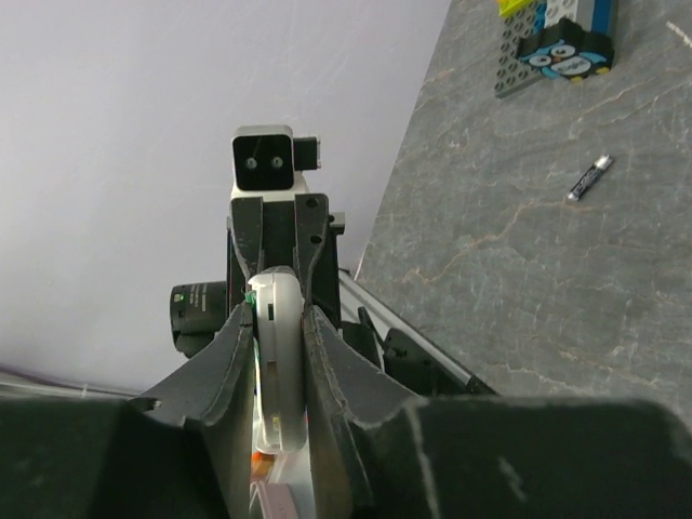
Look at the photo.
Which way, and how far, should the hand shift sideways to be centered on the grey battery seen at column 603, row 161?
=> Around 26.2 centimeters to the right.
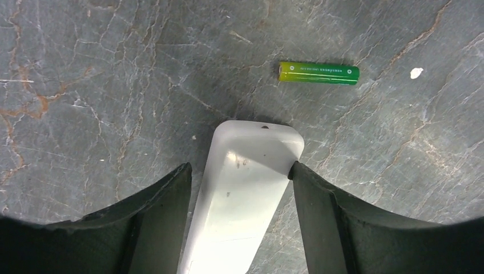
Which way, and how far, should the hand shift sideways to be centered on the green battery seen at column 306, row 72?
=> Around 3.4 centimeters to the right.
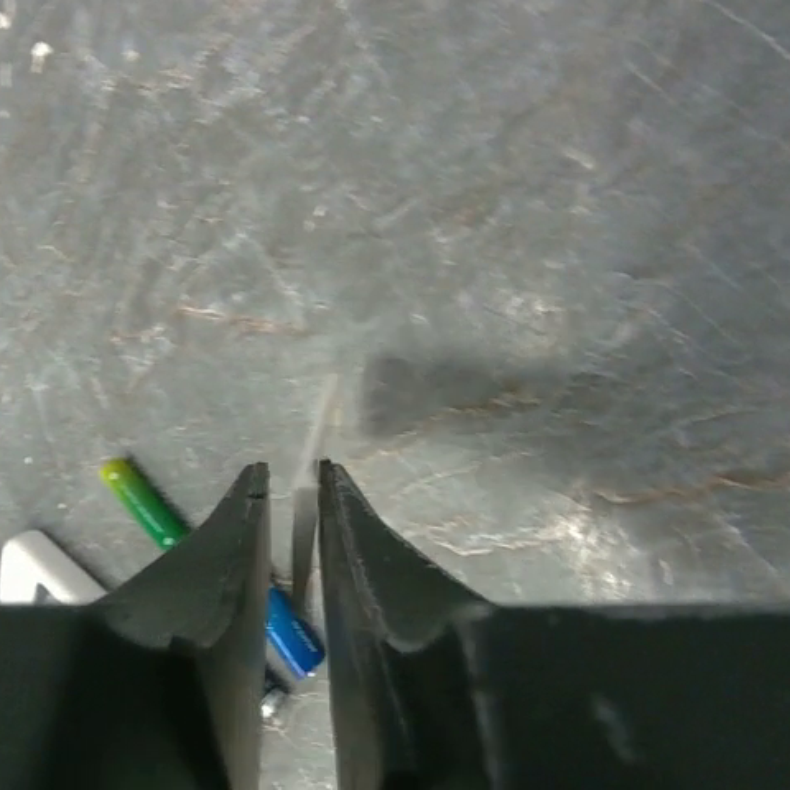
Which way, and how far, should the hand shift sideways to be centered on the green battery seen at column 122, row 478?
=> Around 5.9 centimeters to the left.
